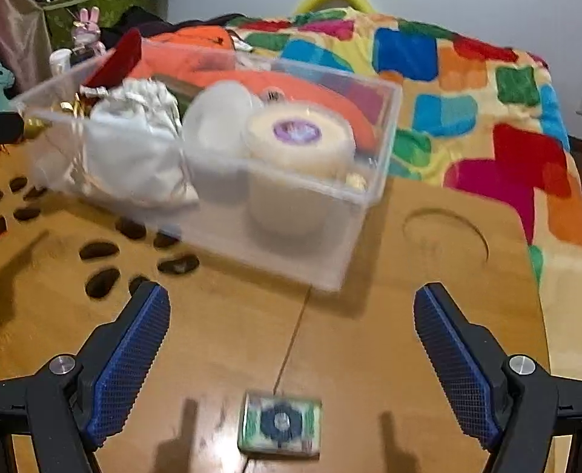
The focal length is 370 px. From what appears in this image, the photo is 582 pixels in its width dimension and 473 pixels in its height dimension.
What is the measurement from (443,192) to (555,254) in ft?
0.811

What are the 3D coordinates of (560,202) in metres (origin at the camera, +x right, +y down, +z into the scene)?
(0.400, -0.038, 0.450)

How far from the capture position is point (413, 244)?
9.94 inches

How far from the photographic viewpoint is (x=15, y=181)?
260 mm

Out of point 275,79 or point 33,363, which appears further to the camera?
point 275,79

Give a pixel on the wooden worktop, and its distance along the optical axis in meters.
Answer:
(366, 355), 0.189 meters

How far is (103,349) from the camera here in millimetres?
78

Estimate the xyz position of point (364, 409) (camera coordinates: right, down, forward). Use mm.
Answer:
(35, 85, 166)

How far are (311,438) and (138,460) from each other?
7.7 centimetres

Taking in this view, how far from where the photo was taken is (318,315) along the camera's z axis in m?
0.205

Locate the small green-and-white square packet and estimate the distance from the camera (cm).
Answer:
[282, 424], 14.6 cm

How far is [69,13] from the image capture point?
1.279m

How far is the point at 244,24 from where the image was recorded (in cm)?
89.9

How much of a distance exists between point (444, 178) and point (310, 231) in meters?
0.418

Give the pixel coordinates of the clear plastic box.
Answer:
(326, 257)

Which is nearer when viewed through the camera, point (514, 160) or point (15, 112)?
point (15, 112)

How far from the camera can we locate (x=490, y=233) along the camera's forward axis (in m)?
0.266

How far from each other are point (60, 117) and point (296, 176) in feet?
0.511

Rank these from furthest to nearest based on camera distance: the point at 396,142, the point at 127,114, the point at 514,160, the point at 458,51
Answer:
the point at 458,51
the point at 396,142
the point at 514,160
the point at 127,114

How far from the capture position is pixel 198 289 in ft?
0.684
